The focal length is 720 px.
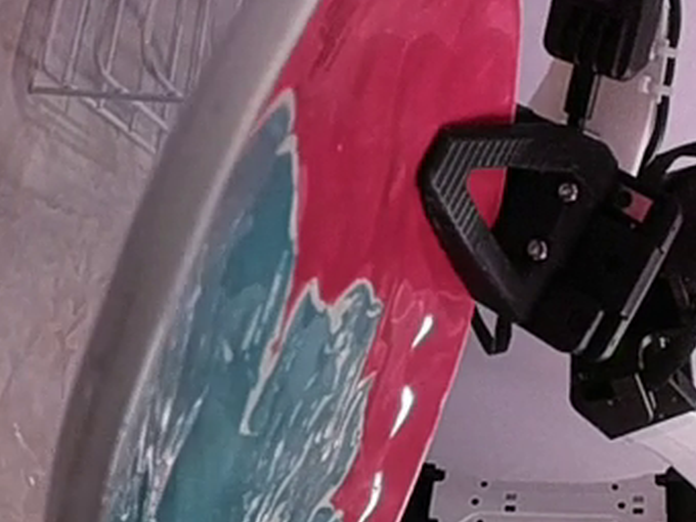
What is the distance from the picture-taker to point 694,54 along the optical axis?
64.2 cm

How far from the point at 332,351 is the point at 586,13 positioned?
0.514 feet

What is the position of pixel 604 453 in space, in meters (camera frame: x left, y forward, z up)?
(-0.292, 0.759, -0.208)

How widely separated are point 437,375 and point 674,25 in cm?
15.1

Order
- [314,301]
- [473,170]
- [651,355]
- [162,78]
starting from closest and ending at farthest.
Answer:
[314,301]
[473,170]
[651,355]
[162,78]

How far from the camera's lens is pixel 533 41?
0.68 meters

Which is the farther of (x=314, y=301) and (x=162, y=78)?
(x=162, y=78)

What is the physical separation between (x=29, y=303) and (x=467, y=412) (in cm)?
57.4

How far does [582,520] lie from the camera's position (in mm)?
511

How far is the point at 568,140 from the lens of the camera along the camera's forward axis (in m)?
0.22

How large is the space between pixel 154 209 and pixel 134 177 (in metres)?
0.36

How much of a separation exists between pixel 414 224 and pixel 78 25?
9.53 inches

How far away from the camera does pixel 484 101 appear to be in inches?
7.39

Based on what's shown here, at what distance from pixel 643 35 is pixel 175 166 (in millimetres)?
222

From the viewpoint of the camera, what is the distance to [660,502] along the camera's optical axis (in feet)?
1.61

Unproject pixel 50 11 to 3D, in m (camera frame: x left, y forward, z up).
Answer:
(0.139, 0.313, 0.123)

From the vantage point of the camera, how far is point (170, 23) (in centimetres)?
43.6

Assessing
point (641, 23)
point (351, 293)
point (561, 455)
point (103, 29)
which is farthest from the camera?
point (561, 455)

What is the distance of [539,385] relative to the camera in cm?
76.0

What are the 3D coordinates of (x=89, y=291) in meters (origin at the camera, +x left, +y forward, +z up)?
(0.132, 0.353, -0.015)

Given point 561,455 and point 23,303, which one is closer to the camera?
point 23,303

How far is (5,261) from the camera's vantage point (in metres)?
0.29

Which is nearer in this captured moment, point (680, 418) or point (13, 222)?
point (13, 222)
